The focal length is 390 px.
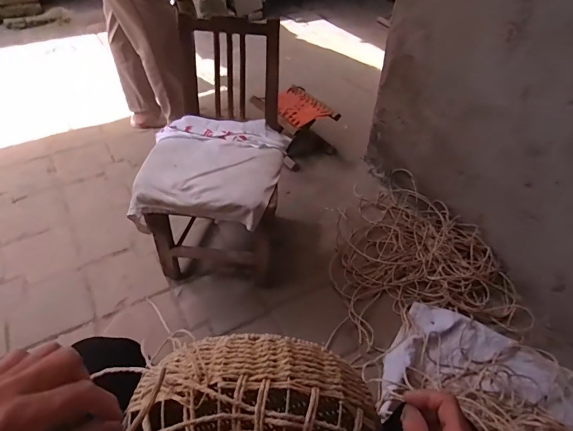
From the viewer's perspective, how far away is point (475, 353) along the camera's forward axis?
1.022 m

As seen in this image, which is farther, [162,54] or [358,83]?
[358,83]

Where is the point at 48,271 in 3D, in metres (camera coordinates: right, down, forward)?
(-0.693, 0.161, 1.142)

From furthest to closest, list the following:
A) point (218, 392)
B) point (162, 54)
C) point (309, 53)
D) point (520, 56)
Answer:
point (309, 53)
point (162, 54)
point (520, 56)
point (218, 392)

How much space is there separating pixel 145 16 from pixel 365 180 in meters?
0.944

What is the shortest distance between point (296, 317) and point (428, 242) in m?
0.507

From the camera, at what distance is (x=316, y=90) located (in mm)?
1877

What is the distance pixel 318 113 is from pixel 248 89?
1.016 feet

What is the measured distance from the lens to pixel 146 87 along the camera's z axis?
5.223 ft

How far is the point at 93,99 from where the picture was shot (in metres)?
2.393

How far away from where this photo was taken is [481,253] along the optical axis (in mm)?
1164

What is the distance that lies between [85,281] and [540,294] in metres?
1.263

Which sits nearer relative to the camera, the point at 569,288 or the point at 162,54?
the point at 569,288

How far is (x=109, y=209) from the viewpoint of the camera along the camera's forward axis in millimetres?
1370

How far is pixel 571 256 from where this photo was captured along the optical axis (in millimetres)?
954

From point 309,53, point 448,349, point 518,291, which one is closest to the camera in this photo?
point 448,349

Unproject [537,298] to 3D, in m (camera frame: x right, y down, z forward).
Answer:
(0.685, 0.227, 1.071)

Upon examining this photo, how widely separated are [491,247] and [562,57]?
0.535 meters

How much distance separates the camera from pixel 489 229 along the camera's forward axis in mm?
1154

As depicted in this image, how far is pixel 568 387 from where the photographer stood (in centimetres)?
96.2

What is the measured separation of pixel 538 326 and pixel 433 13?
0.903 m

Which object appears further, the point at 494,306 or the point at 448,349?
the point at 494,306

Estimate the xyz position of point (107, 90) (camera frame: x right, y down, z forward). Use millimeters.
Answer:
(-1107, -773, 2426)
